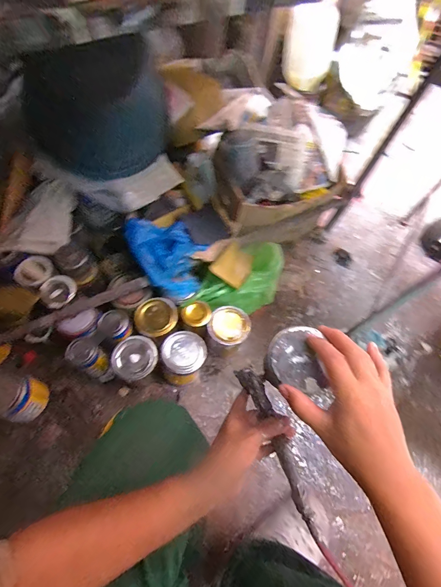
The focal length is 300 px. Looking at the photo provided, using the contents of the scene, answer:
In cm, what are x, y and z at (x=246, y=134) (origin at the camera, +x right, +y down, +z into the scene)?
(6.4, -39.0, 73.2)

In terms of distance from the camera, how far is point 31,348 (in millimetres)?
739

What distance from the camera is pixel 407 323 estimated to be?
932 mm

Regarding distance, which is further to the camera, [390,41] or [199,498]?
[390,41]

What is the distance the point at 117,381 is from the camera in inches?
31.59

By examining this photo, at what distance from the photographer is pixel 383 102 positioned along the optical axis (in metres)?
1.07

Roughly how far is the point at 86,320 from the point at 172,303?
22.3 cm

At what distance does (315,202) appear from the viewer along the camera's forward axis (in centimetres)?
86.4

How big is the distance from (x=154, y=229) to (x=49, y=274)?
0.28 m

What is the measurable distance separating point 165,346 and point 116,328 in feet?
0.44

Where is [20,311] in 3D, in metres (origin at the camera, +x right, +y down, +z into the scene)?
(-0.452, 0.040, 0.676)

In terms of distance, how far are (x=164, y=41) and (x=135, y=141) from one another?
461 mm

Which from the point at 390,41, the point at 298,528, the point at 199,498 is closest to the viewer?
the point at 199,498

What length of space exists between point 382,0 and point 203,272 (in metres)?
1.26

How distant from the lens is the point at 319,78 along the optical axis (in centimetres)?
113.2

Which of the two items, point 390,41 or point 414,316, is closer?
point 414,316

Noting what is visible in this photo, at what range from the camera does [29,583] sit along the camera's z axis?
11.91 inches

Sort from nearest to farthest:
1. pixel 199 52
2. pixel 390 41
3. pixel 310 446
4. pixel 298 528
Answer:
pixel 298 528 < pixel 310 446 < pixel 199 52 < pixel 390 41

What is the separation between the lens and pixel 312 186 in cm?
84.7

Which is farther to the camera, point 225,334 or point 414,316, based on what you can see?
point 414,316

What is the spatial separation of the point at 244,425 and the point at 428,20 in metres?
1.97

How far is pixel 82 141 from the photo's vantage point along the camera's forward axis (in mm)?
577

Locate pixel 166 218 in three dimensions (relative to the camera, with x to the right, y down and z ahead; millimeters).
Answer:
(-153, -213, 849)
